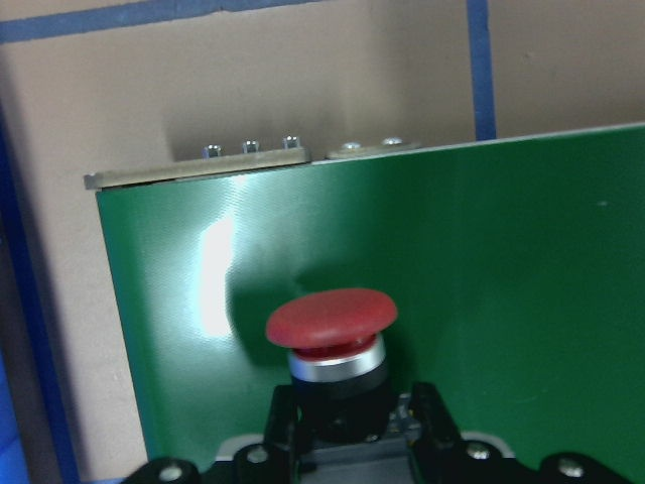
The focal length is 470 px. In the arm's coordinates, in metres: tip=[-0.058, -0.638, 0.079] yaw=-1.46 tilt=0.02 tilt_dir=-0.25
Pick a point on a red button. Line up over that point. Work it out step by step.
Red button: at (341, 317)
Where the gripper would land: (361, 411)
Error right in the image ≈ -0.006 m
Error up in the image ≈ 0.037 m
Image right, in the arm's axes = (cos(yaw), sin(yaw)) = (cos(-1.46), sin(-1.46)) = (0.111, -0.994)
Image up, in the arm's axes = (-sin(yaw), cos(yaw)) = (0.994, 0.111)
Move = error right × image right + error up × image up = -0.006 × (0.111, -0.994) + 0.037 × (0.994, 0.111) = (0.036, 0.010) m
New position = tip + move = (-0.058, -0.638) + (0.036, 0.010) = (-0.022, -0.628) m
Length of the move = √(0.036² + 0.010²) = 0.037 m
Lined up already (within 0.02 m)? 0.037 ≥ 0.02, so no
